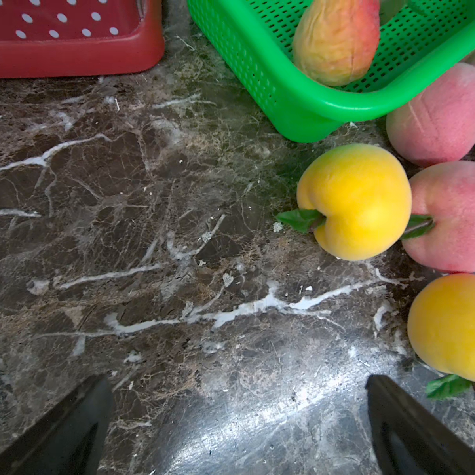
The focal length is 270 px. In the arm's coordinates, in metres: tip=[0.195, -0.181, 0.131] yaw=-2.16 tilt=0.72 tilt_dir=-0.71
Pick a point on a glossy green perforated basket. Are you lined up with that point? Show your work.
Glossy green perforated basket: pixel (249, 28)
Going straight down, the gripper lands at: (222, 341)
Offset right in the image ≈ 0.012 m
Offset up in the image ≈ 0.179 m
Image right, in the arm's axes = (cos(yaw), sin(yaw)) = (cos(-2.16), sin(-2.16)) = (-0.556, -0.831)
Image up, in the arm's axes = (-sin(yaw), cos(yaw)) = (0.831, -0.556)
Move = offset right × image right + offset up × image up = 0.012 × (-0.556, -0.831) + 0.179 × (0.831, -0.556) = (0.142, -0.109) m
Target = tip + move = (0.195, -0.181) + (0.142, -0.109) = (0.337, -0.290) m
Length of the move = √(0.142² + (-0.109)²) = 0.179 m
Lined up (within 0.02 m)? 0.179 ≥ 0.02, so no
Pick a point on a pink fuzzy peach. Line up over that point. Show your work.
Pink fuzzy peach: pixel (468, 196)
Going straight down, the gripper lands at: (222, 341)
Offset right in the image ≈ 0.166 m
Offset up in the image ≈ 0.093 m
Image right, in the arm's axes = (cos(yaw), sin(yaw)) = (cos(-2.16), sin(-2.16)) = (-0.556, -0.831)
Image up, in the arm's axes = (-sin(yaw), cos(yaw)) = (0.831, -0.556)
Move = offset right × image right + offset up × image up = 0.166 × (-0.556, -0.831) + 0.093 × (0.831, -0.556) = (-0.015, -0.190) m
Target = tip + move = (0.195, -0.181) + (-0.015, -0.190) = (0.180, -0.371) m
Length of the move = √((-0.015)² + (-0.190)²) = 0.191 m
Lined up before moving (within 0.02 m)? 0.191 ≥ 0.02, so no
